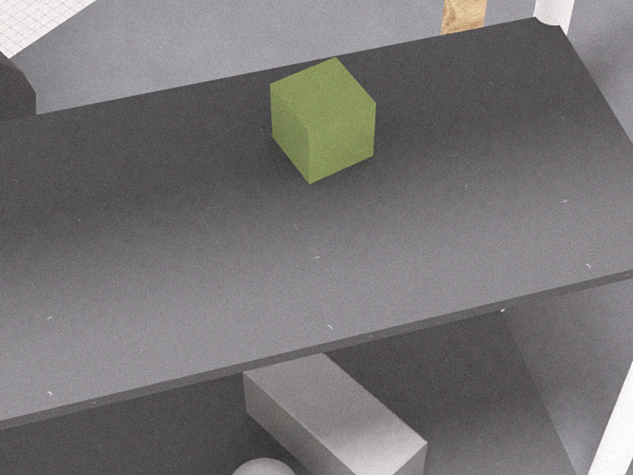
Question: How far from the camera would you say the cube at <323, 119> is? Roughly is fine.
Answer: Close to 472 millimeters.

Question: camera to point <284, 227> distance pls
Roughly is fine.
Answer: 478 millimeters or so.

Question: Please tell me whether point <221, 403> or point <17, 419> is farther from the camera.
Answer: I'd go with point <221, 403>.

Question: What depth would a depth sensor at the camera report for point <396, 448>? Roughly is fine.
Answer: Depth: 625 millimeters.

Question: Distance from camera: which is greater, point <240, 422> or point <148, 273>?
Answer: I think point <240, 422>.

